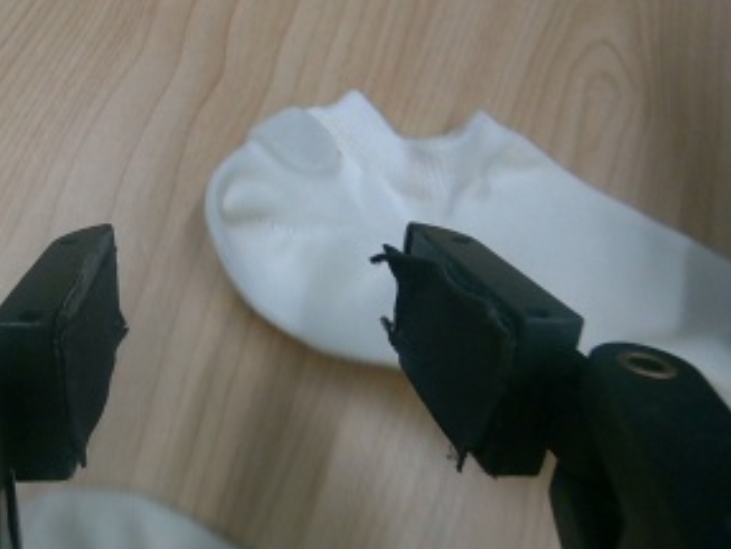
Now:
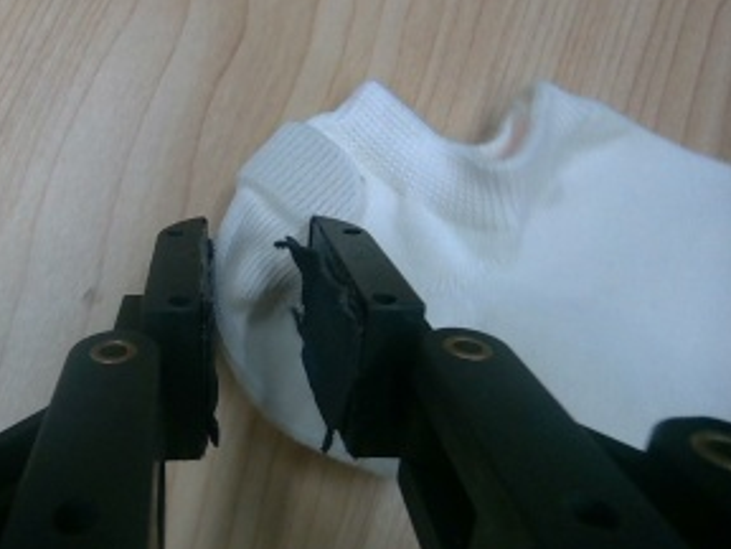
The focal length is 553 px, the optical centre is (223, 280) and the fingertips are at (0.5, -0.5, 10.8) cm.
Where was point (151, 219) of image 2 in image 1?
[145, 202]
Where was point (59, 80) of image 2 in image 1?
[80, 102]
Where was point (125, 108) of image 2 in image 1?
[130, 123]
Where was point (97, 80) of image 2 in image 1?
[109, 103]
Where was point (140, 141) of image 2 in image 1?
[140, 146]
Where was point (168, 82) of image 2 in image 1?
[163, 106]
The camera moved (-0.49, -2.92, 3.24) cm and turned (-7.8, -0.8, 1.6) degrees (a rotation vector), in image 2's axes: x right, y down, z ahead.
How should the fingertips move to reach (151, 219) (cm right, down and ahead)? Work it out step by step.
In image 1: (145, 202)
Lens distortion: small
Without the rotation = (145, 202) rotated by (7.8, 0.8, -1.6) degrees = (147, 126)
Shift in y = 126 - 219 = -93 px
Pixels from centre = 126 - 280 = -154 px
Depth = (focal length * move down - pixels from centre * move ahead) / shift = (553 * (-2.92) - (-154) * 3.24) / (-93) = (-1614.76 - (-498.96)) / (-93) = -1115.8 / (-93) = 12.0 cm
Right of the camera = (x - centre x) * depth / focal length = (151 - 223) * 12.0 / 553 = -1.6 cm
Down from the camera = (y - centre y) * depth / focal length = (219 - 280) * 12.0 / 553 = -1.3 cm
From the fingertips = (right, down, depth) - fingertips = (-1.6, -1.3, 12.0) - (0.5, -0.5, 10.8) = (-2.1, -0.8, 1.2) cm
Between the fingers? maybe
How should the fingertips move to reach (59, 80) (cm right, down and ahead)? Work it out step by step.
In image 1: (80, 102)
Lens distortion: small
Without the rotation = (80, 102) rotated by (7.8, 0.8, -1.6) degrees = (74, 20)
Shift in y = 20 - 80 = -60 px
Pixels from centre = 20 - 280 = -260 px
Depth = (focal length * move down - pixels from centre * move ahead) / shift = (553 * (-2.92) - (-260) * 3.24) / (-60) = (-1614.76 - (-842.4)) / (-60) = -772.36 / (-60) = 12.9 cm
Right of the camera = (x - centre x) * depth / focal length = (59 - 223) * 12.9 / 553 = -3.8 cm
Down from the camera = (y - centre y) * depth / focal length = (80 - 280) * 12.9 / 553 = -4.7 cm
From the fingertips = (right, down, depth) - fingertips = (-3.8, -4.7, 12.9) - (0.5, -0.5, 10.8) = (-4.3, -4.2, 2.1) cm
Between the fingers? no
